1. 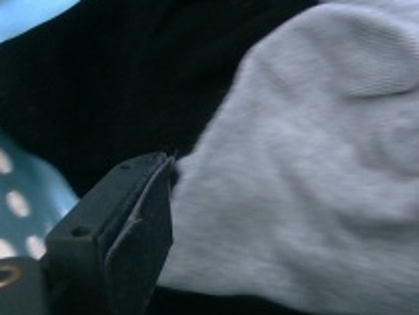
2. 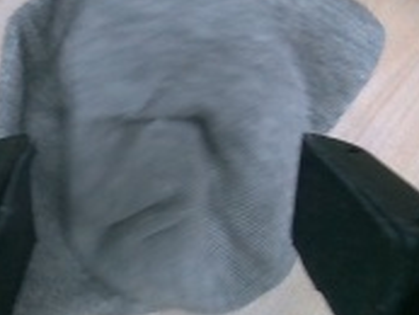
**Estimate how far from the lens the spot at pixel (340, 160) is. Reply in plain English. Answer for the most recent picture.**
The camera is 3.7 in from the spot at pixel (340, 160).

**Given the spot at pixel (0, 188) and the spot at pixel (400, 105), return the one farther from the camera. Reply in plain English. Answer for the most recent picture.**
The spot at pixel (400, 105) is further.

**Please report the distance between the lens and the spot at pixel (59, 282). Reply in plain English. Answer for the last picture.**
It's roughly 5.4 in from the lens.

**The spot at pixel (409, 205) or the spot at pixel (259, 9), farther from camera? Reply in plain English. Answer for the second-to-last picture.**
The spot at pixel (259, 9) sits farther back.

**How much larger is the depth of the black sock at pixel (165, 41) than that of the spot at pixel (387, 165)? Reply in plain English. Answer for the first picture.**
The black sock at pixel (165, 41) sits 1.3 in further back.

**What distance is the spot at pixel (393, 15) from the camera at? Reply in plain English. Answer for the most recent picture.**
Estimated at 7.8 in.

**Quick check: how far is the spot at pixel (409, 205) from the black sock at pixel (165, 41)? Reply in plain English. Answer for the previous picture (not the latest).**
I'd say 3.7 in.

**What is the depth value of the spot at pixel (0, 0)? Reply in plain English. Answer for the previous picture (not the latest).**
I'd estimate 7.0 in.

